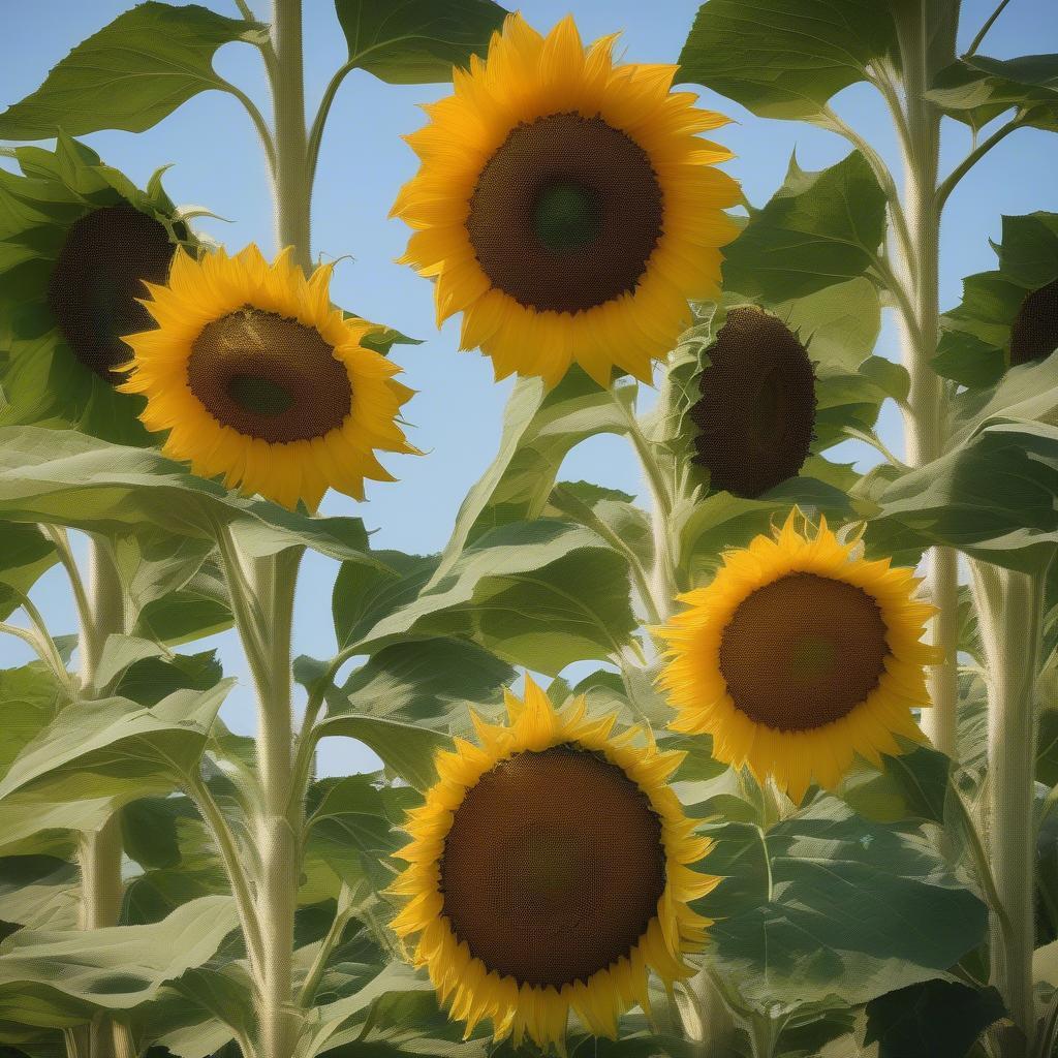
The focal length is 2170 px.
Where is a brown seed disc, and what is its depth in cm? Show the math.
Location: (554, 867)
Endpoints: (516, 978), (589, 752)
Apparent span = sqrt((589 - 516)**2 + (978 - 752)**2) = 237 px
Real span ~ 15.9 cm
Depth = focal length * real span / apparent span = 2170 * 15.9 / 237 = 145.6 cm
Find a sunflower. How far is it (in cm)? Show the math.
Location: (567, 208)
Endpoints: (520, 17), (609, 382)
Apparent span = sqrt((609 - 520)**2 + (382 - 17)**2) = 376 px
Real span ~ 25.9 cm
Depth = focal length * real span / apparent span = 2170 * 25.9 / 376 = 149.5 cm
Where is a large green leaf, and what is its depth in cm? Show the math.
Location: (835, 909)
Endpoints: (702, 902), (985, 915)
Apparent span = sqrt((985 - 702)**2 + (915 - 902)**2) = 283 px
Real span ~ 20.6 cm
Depth = focal length * real span / apparent span = 2170 * 20.6 / 283 = 158.0 cm
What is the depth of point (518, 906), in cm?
144.2
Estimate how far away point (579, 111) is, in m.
1.482
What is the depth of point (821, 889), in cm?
158.2
